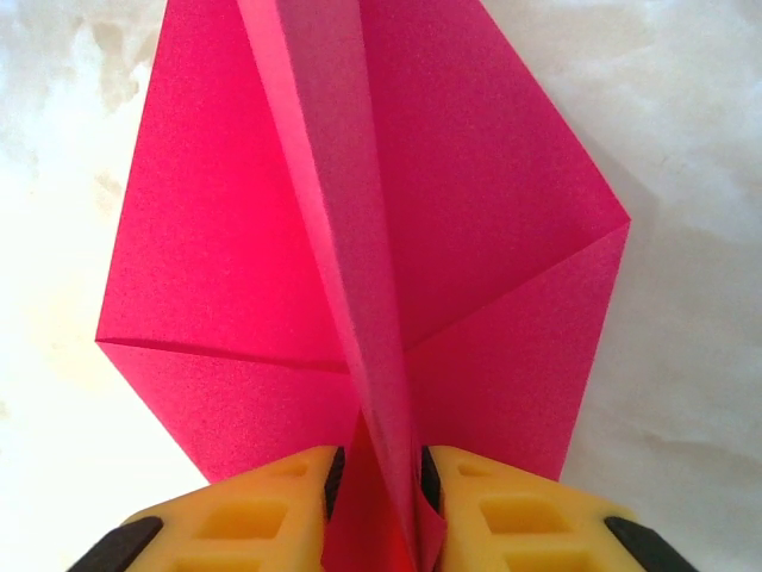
What is the two-direction offset between the gripper axis and the paper at 276,288 in mm?
=> 23 mm to the left, 28 mm up.
how much further does the gripper need to advance to be level with the paper at 276,288
Answer in mm.
=> Around 23 mm.
